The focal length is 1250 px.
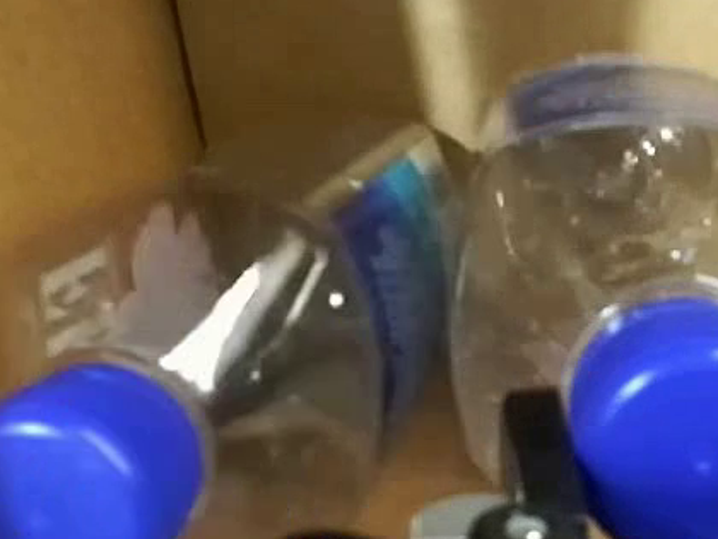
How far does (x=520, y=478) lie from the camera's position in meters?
0.144

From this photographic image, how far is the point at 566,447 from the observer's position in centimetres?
14.8

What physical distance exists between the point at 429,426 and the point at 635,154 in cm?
9.2

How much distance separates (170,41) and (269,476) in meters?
0.167

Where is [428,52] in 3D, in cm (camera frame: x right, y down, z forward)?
(1.8, -5.5, 32.2)

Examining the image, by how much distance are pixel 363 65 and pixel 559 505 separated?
209 millimetres

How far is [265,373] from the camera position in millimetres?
193

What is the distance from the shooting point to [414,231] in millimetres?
257

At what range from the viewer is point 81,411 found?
0.157 m

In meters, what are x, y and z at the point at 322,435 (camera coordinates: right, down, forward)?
(-0.006, 0.027, 0.203)

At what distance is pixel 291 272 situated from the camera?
0.206 m

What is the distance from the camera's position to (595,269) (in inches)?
6.97

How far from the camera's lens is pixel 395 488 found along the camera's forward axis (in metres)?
0.235

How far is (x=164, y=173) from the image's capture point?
0.308 meters

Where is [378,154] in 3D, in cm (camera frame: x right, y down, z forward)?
(0.5, -2.5, 27.8)

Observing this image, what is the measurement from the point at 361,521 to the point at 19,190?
0.087m
